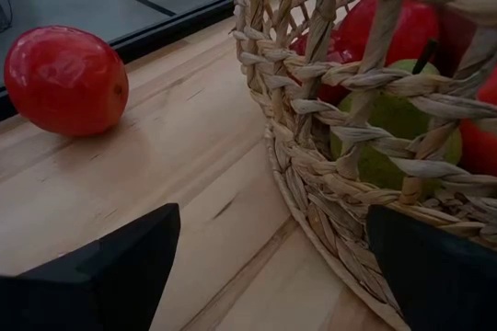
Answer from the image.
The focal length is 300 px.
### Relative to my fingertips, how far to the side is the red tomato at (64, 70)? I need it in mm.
143 mm to the left

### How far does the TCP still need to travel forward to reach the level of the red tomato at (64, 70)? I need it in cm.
12.3 cm

